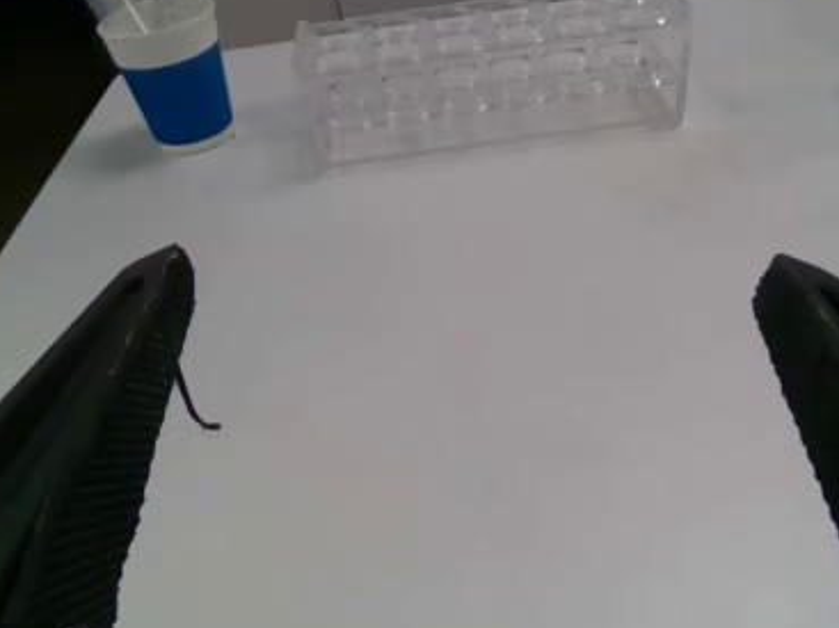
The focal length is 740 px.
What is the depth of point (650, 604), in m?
0.246
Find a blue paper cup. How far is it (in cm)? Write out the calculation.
Position in the image: (168, 42)
Edges: (153, 2), (179, 152)
Size in the image = √((179 - 153)² + (152 - 2)²) = 152 px
Physical size ≈ 10.1 cm
Distance = focal length × physical size / size in the image = 740 × 10.1 / 152 = 49.2 cm
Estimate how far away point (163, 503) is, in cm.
30.4
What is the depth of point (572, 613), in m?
0.247
